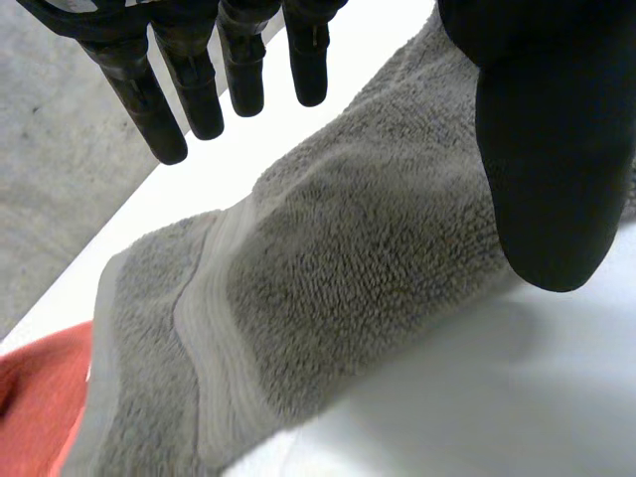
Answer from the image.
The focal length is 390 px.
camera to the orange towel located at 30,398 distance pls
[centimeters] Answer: 28.8
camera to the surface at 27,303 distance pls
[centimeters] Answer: 52.9
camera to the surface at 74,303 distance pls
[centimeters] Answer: 46.5
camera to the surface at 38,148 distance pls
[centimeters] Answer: 53.9
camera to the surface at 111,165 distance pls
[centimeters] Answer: 60.6
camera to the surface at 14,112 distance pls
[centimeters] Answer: 52.0
